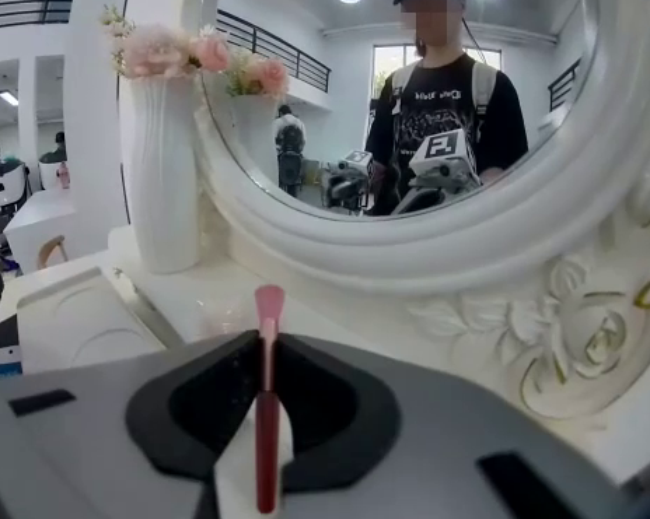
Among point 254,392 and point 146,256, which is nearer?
point 254,392

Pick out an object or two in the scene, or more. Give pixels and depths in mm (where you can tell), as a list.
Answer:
- slim red makeup stick [265,421]: 93 mm
- box [79,315]

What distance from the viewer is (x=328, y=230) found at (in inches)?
7.04

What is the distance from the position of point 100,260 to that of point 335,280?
542mm

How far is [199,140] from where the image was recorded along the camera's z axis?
206 millimetres

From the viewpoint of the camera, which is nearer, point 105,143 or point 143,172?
point 143,172

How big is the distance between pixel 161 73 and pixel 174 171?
10.8 centimetres

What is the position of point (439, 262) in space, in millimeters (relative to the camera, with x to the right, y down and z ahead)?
(73, 3, 133)

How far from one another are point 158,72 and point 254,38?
4172 millimetres

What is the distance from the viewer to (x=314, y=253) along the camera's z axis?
0.594 ft

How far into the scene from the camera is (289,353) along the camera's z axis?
93mm

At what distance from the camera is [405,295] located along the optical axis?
0.520 feet

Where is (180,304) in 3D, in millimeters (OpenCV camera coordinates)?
(-152, 52, 192)

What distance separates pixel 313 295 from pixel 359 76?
5008 millimetres

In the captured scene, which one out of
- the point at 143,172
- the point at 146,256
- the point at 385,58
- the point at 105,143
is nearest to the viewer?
the point at 143,172

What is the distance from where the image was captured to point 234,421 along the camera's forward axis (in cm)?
8.2

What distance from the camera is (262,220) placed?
200 millimetres

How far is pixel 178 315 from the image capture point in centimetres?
18.1
